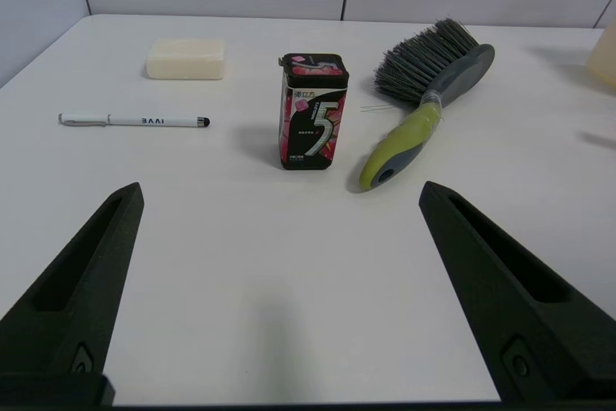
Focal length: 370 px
**Tell me the distance from the camera to the brush handle. Roughly is fine.**
The depth of the brush handle is 0.28 meters.

**Width of the brush handle please. Roughly is fine.**
The true width of the brush handle is 0.03 meters.

